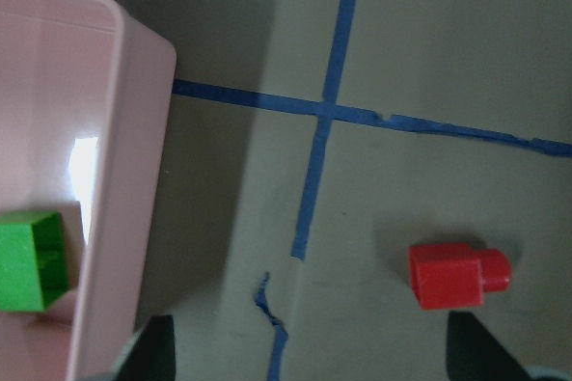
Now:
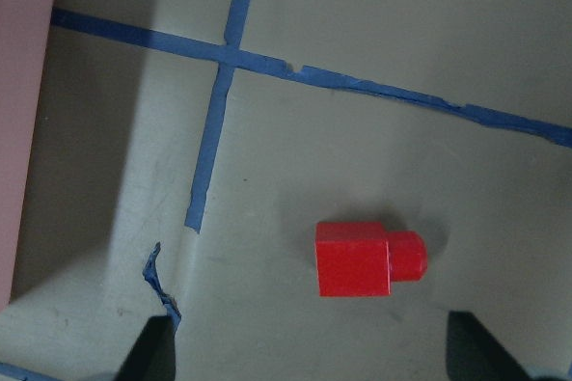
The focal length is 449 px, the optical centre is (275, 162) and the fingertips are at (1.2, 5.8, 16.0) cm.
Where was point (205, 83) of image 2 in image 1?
[307, 134]
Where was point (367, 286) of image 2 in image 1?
[463, 298]
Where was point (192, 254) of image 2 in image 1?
[298, 280]
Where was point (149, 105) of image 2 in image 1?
[257, 155]
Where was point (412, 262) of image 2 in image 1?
[499, 276]
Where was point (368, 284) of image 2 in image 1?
[464, 296]
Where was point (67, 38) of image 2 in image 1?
[184, 103]
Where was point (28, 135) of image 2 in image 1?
[154, 188]
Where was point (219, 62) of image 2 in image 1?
[318, 116]
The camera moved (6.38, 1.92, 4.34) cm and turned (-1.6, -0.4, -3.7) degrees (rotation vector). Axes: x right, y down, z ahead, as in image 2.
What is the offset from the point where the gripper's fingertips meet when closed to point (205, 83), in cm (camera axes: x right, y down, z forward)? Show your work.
Same point in image 1: (307, 134)
Lens distortion: small
Without the rotation = (307, 134) rotated by (1.6, 0.4, 3.7) degrees = (312, 124)
Shift in x = 312 - 205 = 107 px
Pixels from centre = 312 - 275 = 37 px
Depth = (focal length · move right - pixels from centre · move ahead) / shift = (449 · 6.38 - 37 · 4.34) / 107 = (2864.62 - 160.58) / 107 = 2704.04 / 107 = 25.3 cm
Right of the camera = (x - centre x) · depth / focal length = (205 - 275) · 25.3 / 449 = -3.9 cm
Down from the camera = (y - centre y) · depth / focal length = (83 - 162) · 25.3 / 449 = -4.5 cm
From the fingertips = (right, down, depth) - fingertips = (-3.9, -4.5, 25.3) - (1.2, 5.8, 16.0) = (-5.1, -10.3, 9.3) cm
Between the fingers? no
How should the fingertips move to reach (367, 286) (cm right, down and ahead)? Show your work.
Same point in image 1: (463, 298)
Lens distortion: small
Without the rotation = (463, 298) rotated by (1.6, 0.4, 3.7) degrees = (456, 297)
Shift in x = 456 - 367 = 89 px
Pixels from centre = 456 - 275 = 181 px
Depth = (focal length · move right - pixels from centre · move ahead) / shift = (449 · 6.38 - 181 · 4.34) / 89 = (2864.62 - 785.54) / 89 = 2079.08 / 89 = 23.4 cm
Right of the camera = (x - centre x) · depth / focal length = (367 - 275) · 23.4 / 449 = 4.8 cm
Down from the camera = (y - centre y) · depth / focal length = (286 - 162) · 23.4 / 449 = 6.5 cm
From the fingertips = (right, down, depth) - fingertips = (4.8, 6.5, 23.4) - (1.2, 5.8, 16.0) = (3.6, 0.7, 7.4) cm
Between the fingers? no
